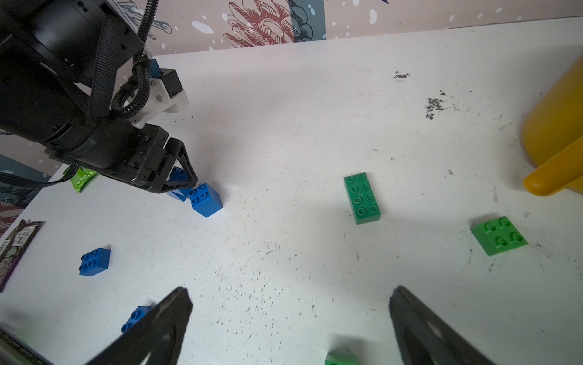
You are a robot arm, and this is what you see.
Q1. If I'm looking into the lens and want the green oblong studded brick at pixel 359,190 moved next to the small blue brick at pixel 94,260, do I move it to my left or right?
A1. Right.

Q2. If this photo were mirrored by mistake, on which side of the green oblong studded brick at pixel 359,190 would the small blue brick at pixel 94,260 appear, left or right?
A2. Right.

